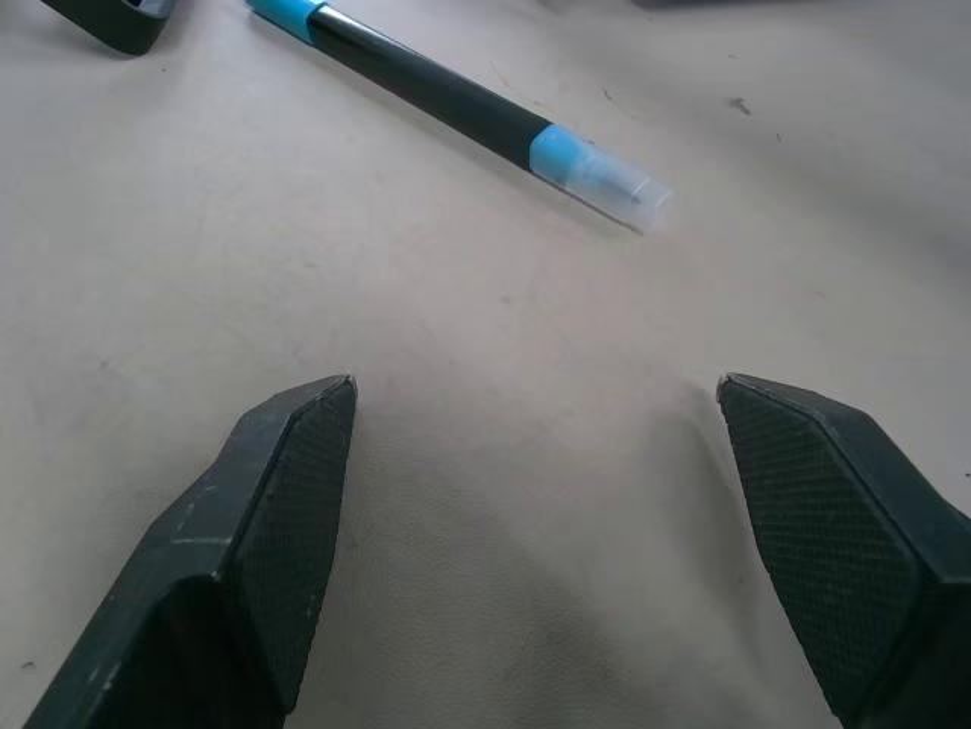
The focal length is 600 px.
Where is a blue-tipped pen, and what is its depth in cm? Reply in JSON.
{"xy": [457, 114], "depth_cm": 14.5}
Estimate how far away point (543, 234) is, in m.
0.129
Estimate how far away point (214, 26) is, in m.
0.165
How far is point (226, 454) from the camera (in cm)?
7.0
